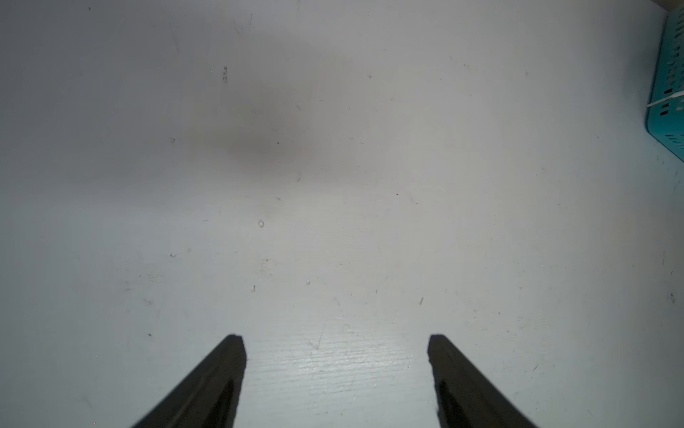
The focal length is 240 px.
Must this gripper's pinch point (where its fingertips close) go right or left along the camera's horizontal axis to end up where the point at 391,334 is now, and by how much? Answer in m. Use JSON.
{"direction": "right", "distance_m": 0.050}

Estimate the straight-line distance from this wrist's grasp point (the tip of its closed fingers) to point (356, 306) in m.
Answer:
0.13

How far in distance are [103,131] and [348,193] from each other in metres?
0.18

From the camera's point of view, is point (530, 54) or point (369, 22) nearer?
point (369, 22)

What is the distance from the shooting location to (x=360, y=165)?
21.7cm

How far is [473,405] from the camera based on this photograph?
6.6 cm

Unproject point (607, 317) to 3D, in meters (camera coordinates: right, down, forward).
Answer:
(0.374, 0.139, 0.332)

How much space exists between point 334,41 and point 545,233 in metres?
0.32

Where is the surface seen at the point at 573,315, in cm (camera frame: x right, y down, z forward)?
(30.4, 12.8, 30.9)

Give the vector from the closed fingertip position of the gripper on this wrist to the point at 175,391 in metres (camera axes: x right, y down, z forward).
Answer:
(-0.045, -0.004, -0.030)

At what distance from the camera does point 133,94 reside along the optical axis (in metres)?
0.16

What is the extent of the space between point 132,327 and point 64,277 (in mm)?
50

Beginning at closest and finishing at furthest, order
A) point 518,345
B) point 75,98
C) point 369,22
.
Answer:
point 75,98, point 369,22, point 518,345

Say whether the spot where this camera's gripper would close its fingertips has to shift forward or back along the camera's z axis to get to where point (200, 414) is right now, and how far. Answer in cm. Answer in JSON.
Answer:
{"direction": "back", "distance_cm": 2.9}

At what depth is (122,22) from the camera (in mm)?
162

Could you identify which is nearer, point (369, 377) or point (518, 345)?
point (369, 377)

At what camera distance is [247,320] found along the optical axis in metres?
0.19

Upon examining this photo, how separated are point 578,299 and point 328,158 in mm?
371

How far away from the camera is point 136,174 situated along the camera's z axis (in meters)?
0.17

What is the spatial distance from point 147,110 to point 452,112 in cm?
26.7

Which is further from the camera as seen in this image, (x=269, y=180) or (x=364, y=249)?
(x=364, y=249)

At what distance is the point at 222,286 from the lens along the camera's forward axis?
0.18 m

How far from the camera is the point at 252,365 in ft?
0.62

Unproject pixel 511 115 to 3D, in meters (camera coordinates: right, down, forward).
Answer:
(0.198, -0.102, 0.275)

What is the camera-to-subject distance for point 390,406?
227 millimetres

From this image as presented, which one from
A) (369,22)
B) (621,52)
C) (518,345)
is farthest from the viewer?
(621,52)

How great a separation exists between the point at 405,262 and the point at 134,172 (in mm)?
227
